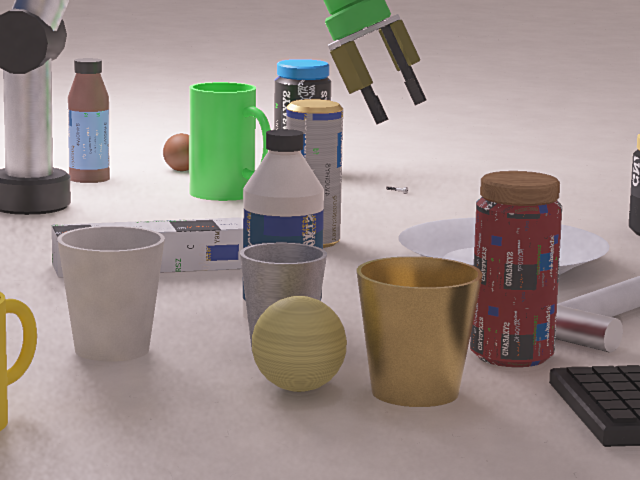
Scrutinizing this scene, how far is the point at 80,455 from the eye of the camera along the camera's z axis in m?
1.150

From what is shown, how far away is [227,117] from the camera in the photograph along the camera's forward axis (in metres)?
1.861

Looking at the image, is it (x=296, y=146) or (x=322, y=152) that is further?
(x=322, y=152)

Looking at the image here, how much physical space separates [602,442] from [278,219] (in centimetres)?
35.5

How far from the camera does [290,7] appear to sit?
3.627 m

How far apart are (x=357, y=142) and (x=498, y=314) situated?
0.903m

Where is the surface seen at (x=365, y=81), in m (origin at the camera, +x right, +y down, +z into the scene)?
(0.044, -0.152, 1.722)

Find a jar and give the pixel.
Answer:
(517,268)

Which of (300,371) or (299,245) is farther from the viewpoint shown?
(299,245)

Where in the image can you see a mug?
[223, 139]

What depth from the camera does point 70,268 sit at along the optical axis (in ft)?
4.351

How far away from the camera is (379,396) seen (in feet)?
4.156

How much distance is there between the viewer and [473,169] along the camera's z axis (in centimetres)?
206.9

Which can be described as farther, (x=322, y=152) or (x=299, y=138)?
(x=322, y=152)

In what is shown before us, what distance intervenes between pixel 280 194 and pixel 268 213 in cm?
1.8

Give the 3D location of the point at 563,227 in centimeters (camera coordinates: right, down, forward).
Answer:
(23.0, -1.2, 170.1)

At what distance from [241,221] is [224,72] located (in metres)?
1.155

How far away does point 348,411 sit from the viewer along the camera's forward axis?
124.3 centimetres

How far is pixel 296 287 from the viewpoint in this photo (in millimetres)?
1333
